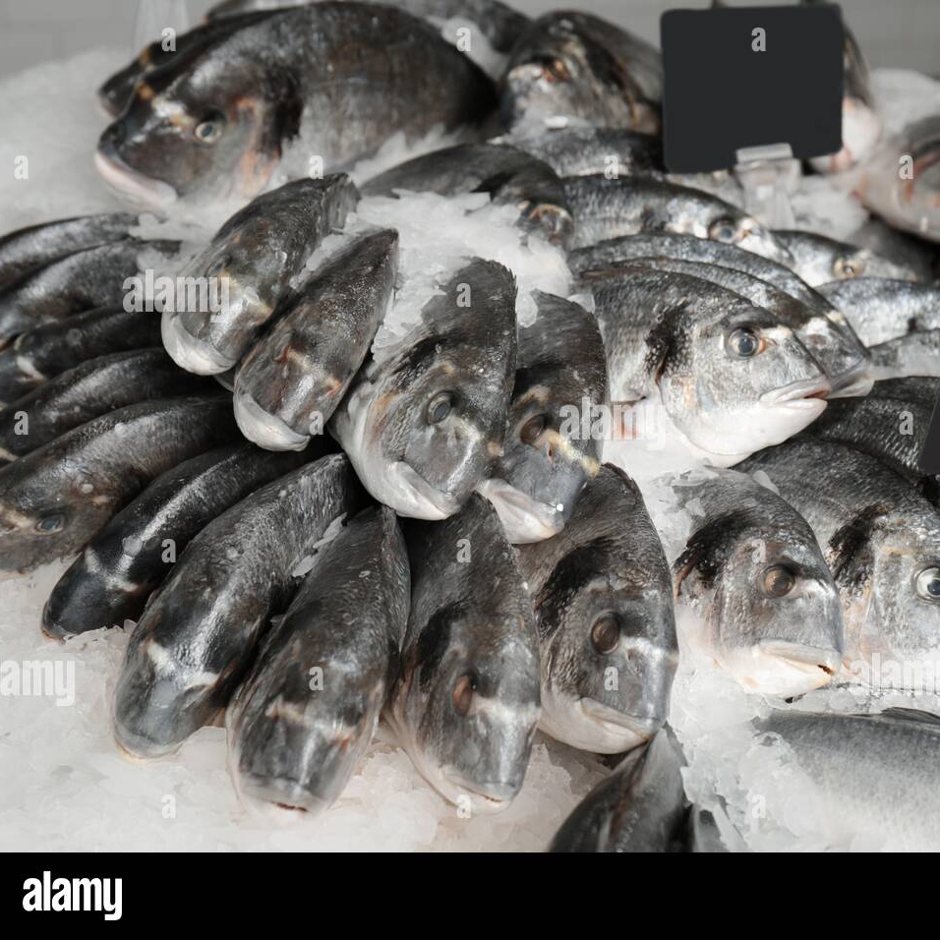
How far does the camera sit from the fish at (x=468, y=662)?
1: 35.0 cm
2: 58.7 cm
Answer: 2
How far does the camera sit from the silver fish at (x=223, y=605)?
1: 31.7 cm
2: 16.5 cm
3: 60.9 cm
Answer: 3
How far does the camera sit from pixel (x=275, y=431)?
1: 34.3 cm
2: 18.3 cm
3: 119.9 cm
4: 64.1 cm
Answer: 4
